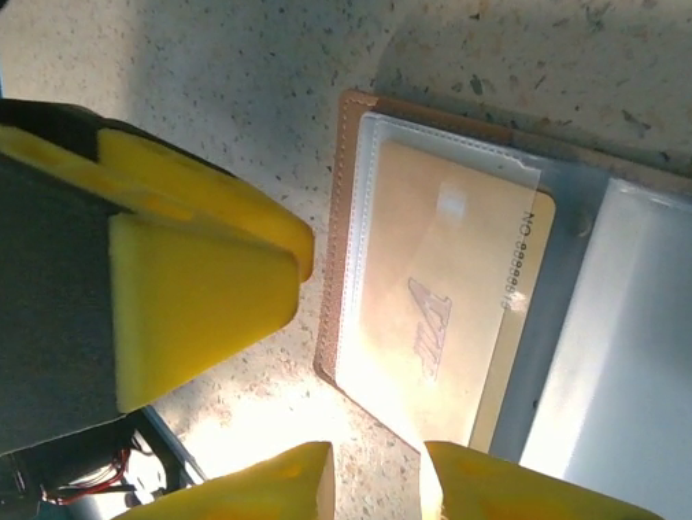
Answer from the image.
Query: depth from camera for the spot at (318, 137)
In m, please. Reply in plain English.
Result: Depth: 0.183 m.
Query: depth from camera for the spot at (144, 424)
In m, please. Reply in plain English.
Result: Depth: 0.386 m.
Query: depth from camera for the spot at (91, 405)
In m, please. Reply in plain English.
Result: Depth: 0.094 m.
